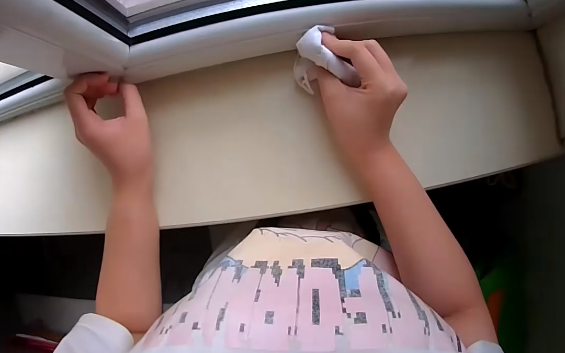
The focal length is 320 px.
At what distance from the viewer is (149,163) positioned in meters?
0.317

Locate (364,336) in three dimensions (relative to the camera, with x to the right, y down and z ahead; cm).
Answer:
(5.9, 10.9, 19.7)

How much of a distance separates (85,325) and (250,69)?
0.329 meters

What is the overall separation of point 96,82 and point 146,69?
0.053 meters

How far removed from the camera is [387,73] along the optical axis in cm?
26.6

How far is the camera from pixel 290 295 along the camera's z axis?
236 mm

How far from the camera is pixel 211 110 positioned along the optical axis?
364 millimetres

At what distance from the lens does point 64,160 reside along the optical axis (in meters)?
0.361

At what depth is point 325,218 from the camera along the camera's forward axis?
0.449 m

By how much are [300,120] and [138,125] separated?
178 millimetres

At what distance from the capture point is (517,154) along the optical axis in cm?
37.7

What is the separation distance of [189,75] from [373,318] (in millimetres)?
324

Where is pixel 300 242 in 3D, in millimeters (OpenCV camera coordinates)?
(18, 64, 309)

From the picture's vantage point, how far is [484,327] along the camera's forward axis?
0.259 metres

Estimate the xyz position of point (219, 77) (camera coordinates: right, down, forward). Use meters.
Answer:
(-0.073, -0.117, 0.362)

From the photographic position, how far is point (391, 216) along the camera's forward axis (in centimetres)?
32.2
